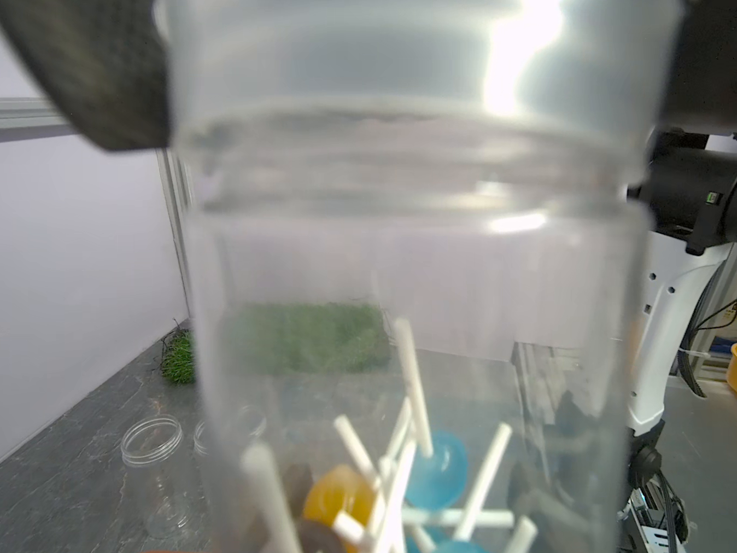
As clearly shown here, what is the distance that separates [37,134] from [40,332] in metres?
0.260

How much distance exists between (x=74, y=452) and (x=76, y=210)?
13.04 inches

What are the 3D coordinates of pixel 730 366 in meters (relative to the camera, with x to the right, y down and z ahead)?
(0.672, 0.156, 0.622)

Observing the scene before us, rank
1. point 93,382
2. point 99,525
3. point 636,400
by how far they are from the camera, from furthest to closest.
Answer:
point 93,382, point 99,525, point 636,400

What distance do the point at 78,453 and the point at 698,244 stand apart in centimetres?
73.7

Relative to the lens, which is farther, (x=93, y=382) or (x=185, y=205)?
(x=185, y=205)

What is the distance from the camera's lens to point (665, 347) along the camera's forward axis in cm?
30.6

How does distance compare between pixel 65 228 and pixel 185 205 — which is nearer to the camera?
pixel 65 228

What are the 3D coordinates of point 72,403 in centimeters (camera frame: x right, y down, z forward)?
(-46.4, 18.8, 62.5)

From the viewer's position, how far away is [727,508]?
17.01 inches

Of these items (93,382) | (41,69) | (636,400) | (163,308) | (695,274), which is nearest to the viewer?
(41,69)

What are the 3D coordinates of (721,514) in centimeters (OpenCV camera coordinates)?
(44.8, 28.3, 42.5)

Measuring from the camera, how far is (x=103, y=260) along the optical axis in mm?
664

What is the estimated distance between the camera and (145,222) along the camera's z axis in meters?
0.740

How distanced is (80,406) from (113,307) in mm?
158

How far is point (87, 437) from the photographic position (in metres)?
0.556

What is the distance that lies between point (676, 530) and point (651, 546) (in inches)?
1.94

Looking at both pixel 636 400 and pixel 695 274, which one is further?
pixel 636 400

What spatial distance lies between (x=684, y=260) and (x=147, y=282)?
0.834m

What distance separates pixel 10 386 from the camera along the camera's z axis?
1.791 ft

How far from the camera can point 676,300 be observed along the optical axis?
28.6 centimetres

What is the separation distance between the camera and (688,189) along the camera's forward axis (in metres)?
0.260

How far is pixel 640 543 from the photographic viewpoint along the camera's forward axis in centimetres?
39.1
